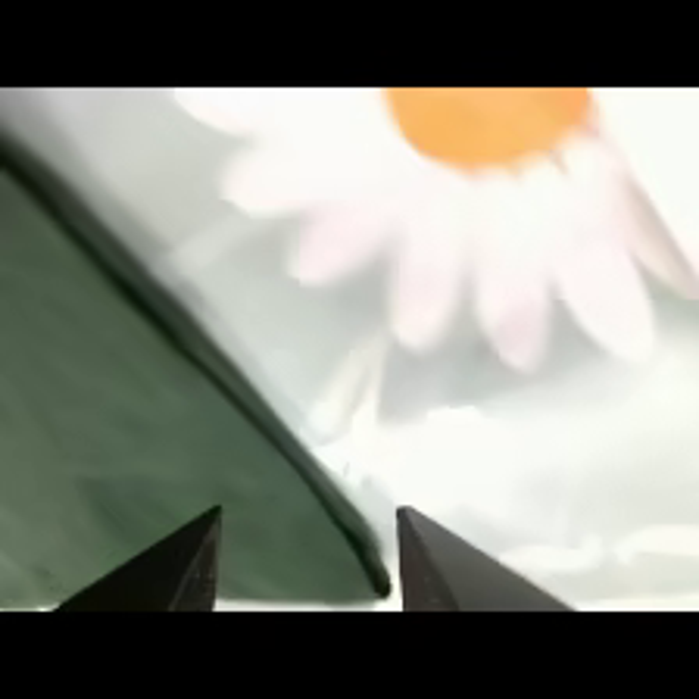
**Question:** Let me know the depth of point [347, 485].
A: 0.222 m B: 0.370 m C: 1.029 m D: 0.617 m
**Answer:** A: 0.222 m

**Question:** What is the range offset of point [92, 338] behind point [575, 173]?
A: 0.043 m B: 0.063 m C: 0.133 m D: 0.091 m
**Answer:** D: 0.091 m

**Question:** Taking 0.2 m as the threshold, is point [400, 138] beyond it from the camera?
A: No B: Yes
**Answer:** A: No

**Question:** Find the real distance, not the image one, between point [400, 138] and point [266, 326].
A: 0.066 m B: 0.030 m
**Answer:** A: 0.066 m

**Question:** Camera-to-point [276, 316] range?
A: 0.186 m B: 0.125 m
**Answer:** A: 0.186 m

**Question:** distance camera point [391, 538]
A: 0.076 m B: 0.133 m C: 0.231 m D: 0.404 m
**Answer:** C: 0.231 m

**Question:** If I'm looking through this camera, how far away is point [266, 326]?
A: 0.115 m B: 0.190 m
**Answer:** B: 0.190 m

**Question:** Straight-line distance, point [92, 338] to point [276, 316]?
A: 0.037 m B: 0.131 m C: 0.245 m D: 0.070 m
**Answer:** D: 0.070 m

